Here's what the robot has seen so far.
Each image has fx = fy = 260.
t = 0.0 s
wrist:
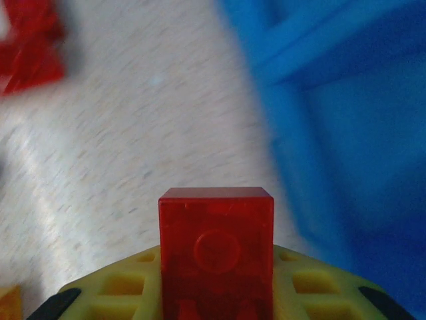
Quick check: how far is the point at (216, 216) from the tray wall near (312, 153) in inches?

4.1

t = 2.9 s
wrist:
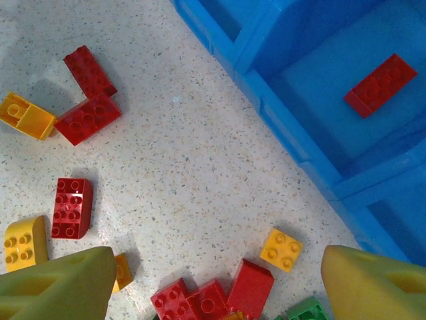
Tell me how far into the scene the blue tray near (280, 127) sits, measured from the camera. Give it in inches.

9.7

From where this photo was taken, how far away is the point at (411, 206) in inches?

10.3

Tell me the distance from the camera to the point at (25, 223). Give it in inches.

11.0

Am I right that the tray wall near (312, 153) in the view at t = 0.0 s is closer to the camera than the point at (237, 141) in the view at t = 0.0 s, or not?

Yes

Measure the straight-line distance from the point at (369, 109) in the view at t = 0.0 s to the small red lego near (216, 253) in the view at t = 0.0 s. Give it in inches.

7.9

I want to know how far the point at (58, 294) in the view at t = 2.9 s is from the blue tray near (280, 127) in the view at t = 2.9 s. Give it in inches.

8.6

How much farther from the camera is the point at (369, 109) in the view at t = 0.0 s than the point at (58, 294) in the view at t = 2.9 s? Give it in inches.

5.8

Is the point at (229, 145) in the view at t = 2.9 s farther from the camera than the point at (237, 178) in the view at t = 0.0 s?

Yes

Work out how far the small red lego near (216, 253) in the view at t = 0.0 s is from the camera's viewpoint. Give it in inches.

2.7

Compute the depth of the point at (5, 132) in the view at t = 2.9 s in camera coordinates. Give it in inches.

12.4

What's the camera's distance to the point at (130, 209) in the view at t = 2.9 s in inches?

11.3

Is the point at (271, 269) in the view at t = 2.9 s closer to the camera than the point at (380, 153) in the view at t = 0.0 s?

No

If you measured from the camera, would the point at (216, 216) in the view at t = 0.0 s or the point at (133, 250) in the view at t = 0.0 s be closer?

point at (216, 216) in the view at t = 0.0 s

